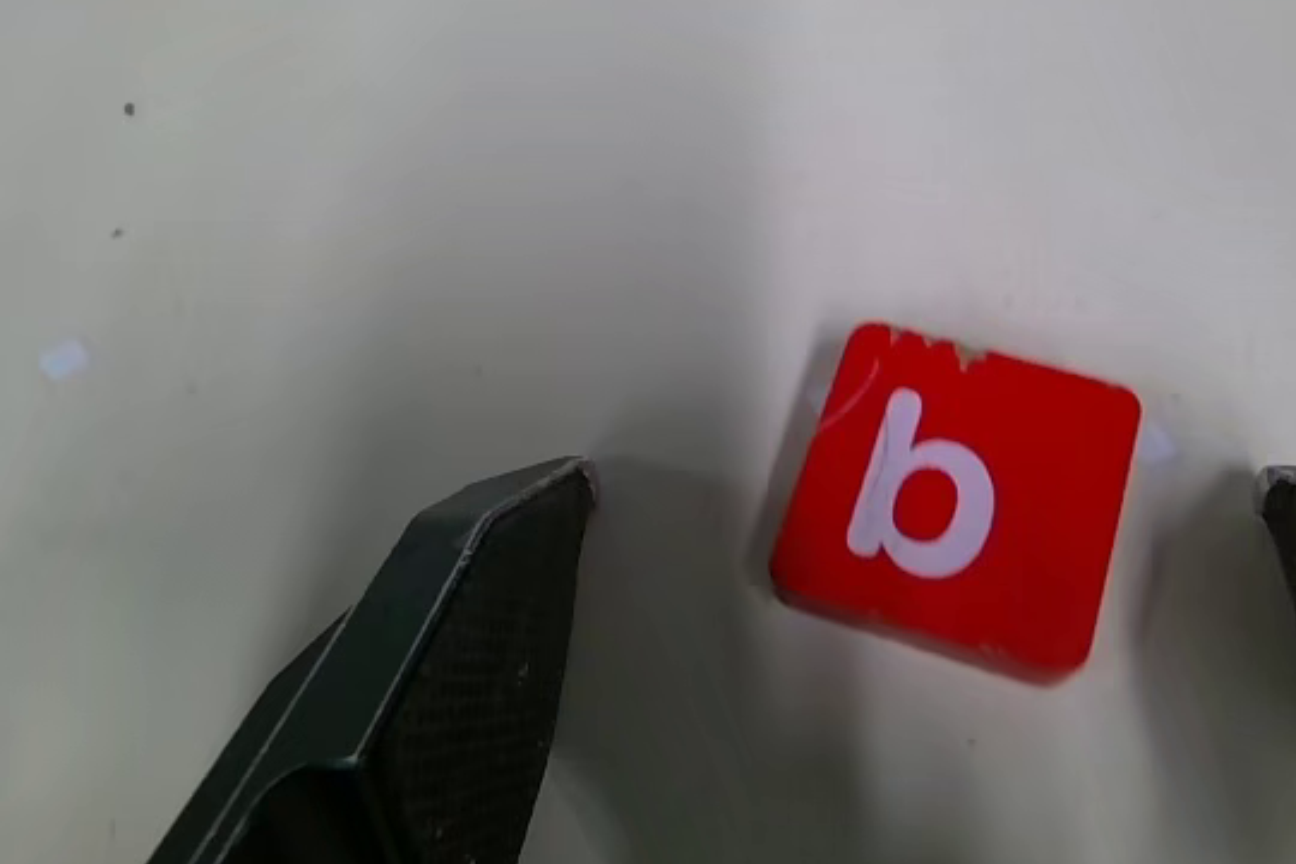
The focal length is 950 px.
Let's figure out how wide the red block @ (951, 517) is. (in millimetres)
32mm.
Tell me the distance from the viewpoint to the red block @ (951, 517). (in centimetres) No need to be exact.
10cm.
